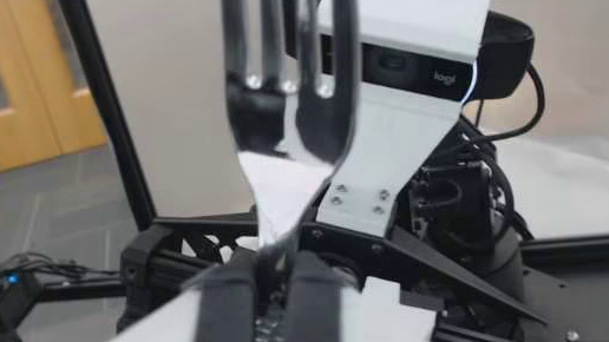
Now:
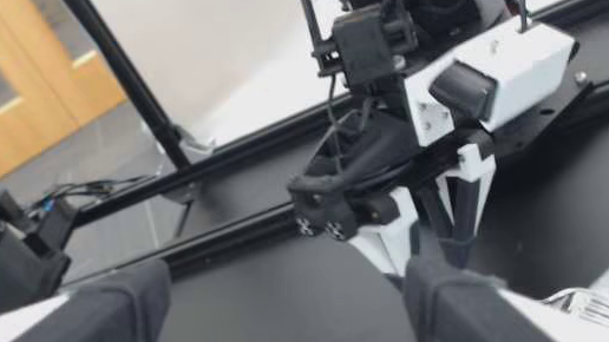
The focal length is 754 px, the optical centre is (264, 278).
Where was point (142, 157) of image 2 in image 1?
[115, 204]
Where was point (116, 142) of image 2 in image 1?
[94, 179]
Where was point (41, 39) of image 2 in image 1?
[51, 59]
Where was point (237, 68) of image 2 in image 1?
[242, 198]
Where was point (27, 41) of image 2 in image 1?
[36, 58]
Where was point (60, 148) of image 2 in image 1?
[37, 167]
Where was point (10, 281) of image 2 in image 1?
out of view
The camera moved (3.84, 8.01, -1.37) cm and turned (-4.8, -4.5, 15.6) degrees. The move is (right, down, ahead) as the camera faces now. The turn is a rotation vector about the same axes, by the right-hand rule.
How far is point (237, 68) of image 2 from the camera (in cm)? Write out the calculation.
In image 1: (242, 198)
Lens distortion: small
With the camera's turn undone = (242, 198) rotated by (4.8, 4.5, -15.6) degrees = (271, 135)
Parallax in y = 135 - 68 = 67 px
Pixels from centre = 135 - 278 = -143 px
Depth = (focal length * move down - pixels from centre * move ahead) / parallax = (754 * 8.01 - (-143) * (-1.37)) / 67 = (6039.54 - 195.91) / 67 = 5843.63 / 67 = 87.2 cm
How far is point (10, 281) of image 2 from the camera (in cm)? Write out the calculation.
In image 1: out of view, so can't triangulate
Depth: about 78.5 cm
